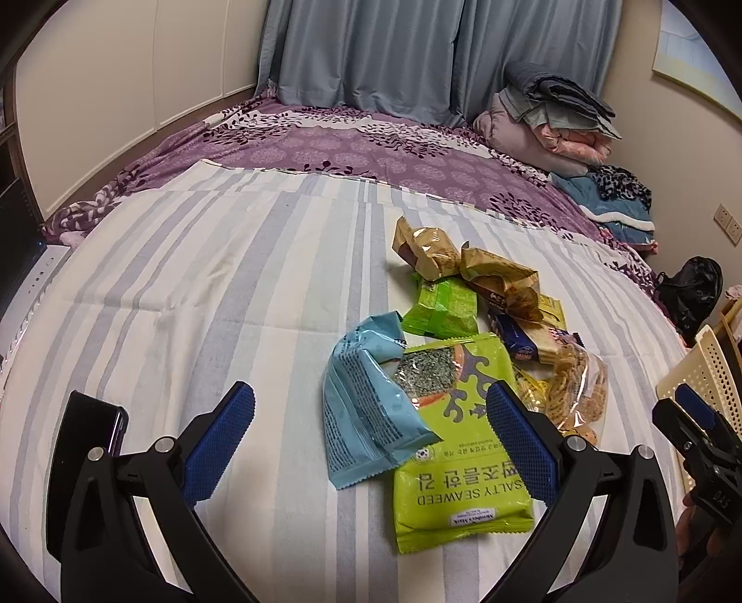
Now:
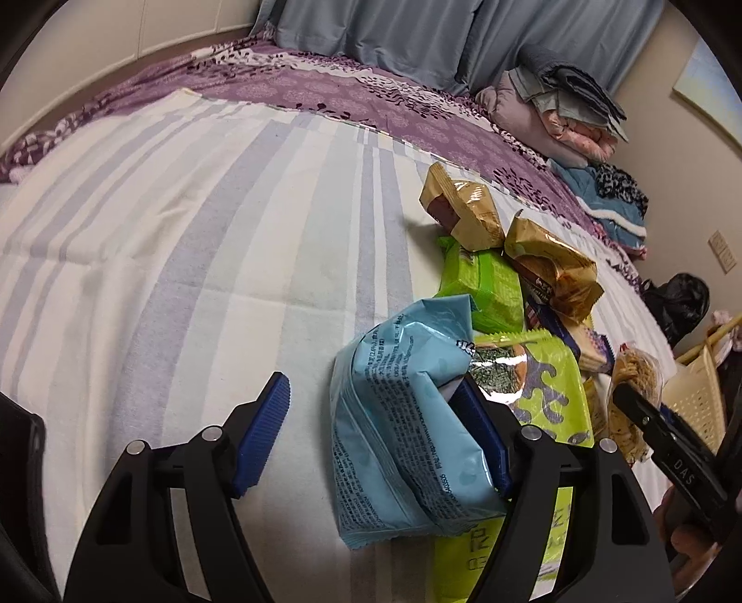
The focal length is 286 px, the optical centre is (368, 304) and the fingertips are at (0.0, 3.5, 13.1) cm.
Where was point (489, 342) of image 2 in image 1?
[443, 345]
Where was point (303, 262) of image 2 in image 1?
[309, 303]
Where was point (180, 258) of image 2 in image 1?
[227, 304]
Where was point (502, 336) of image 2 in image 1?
[453, 340]
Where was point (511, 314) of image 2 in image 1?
[465, 323]
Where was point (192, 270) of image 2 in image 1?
[236, 312]
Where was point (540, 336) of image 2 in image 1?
[483, 337]
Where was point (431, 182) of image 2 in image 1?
[398, 233]
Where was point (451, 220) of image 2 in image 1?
[413, 260]
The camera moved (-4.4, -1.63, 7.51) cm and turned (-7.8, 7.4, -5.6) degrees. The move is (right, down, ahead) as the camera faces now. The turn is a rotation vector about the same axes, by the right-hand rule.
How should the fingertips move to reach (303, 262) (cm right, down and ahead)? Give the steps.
Match in image 1: (309, 303)
Lens distortion: small
With the camera's turn undone = (309, 303) rotated by (7.8, -7.4, 5.6) degrees = (271, 255)
Parallax in x = 271 − 303 = -32 px
Pixels from centre = 271 − 368 = -97 px
Depth = (focal length × move right − pixels from centre × move ahead) / parallax = (286 × (-4.4) − (-97) × 7.51) / (-32) = (-1258.4 − (-728.47)) / (-32) = -529.93 / (-32) = 16.6 cm
Right of the camera = (x − centre x) × depth / focal length = (303 − 368) × 16.6 / 286 = -3.8 cm
Down from the camera = (y − centre y) × depth / focal length = (262 − 304) × 16.6 / 286 = -2.4 cm
Offset = (right, down, depth) − fingertips = (-3.8, -2.4, 16.6) − (0.0, 3.5, 13.1) = (-3.8, -5.9, 3.5) cm
Is that point where the fingertips would close? no
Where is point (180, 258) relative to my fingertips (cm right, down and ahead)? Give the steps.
Match in image 1: (227, 304)
Lens distortion: too large to triangulate
Depth by eye ≈ 14.5 cm
Right of the camera ≈ -11.4 cm
Down from the camera ≈ -2.8 cm
Offset = (right, down, depth) − fingertips = (-11.4, -2.8, 14.5) − (0.0, 3.5, 13.1) = (-11.4, -6.3, 1.4) cm
Is that point where the fingertips would close? no
